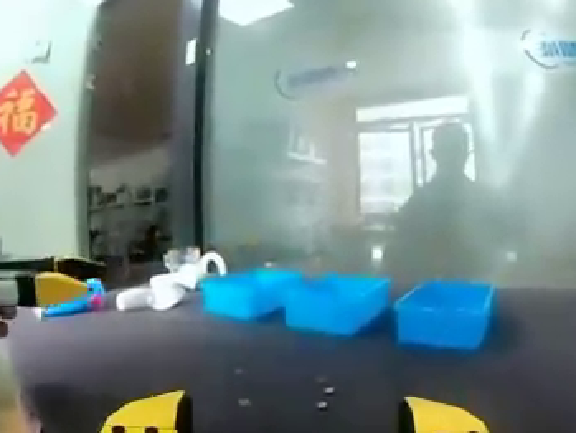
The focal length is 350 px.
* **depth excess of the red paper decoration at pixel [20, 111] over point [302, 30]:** 42.6 cm.
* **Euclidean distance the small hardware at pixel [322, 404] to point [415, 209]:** 56.5 cm.
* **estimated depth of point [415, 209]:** 74.3 cm.
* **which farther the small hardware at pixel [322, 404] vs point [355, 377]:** Point [355, 377].
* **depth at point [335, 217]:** 85.4 cm.
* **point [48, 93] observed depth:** 142.3 cm.
